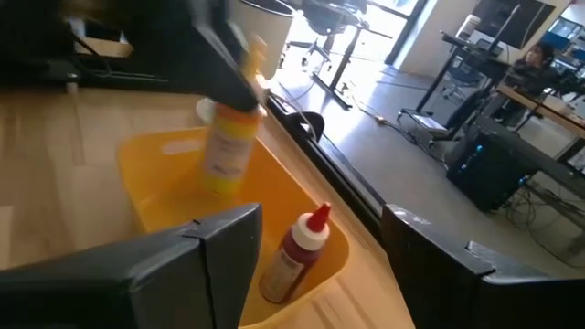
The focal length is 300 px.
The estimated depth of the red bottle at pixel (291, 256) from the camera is 237 mm.
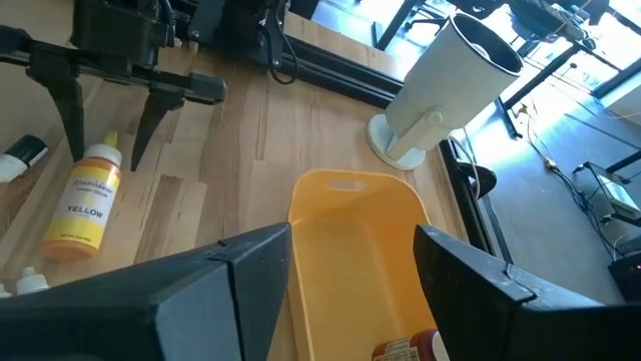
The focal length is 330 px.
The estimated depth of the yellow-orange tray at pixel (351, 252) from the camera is 362 mm.
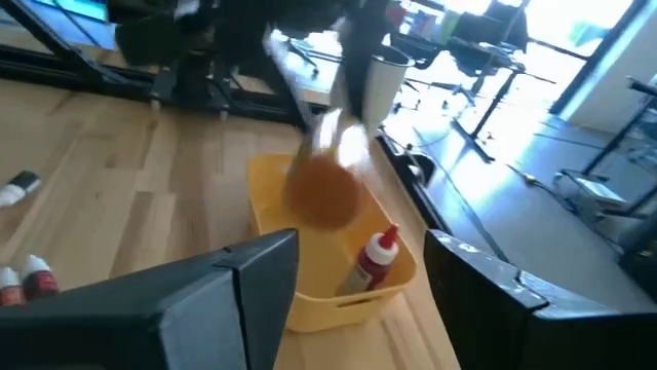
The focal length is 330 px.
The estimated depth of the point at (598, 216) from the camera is 2655 mm.
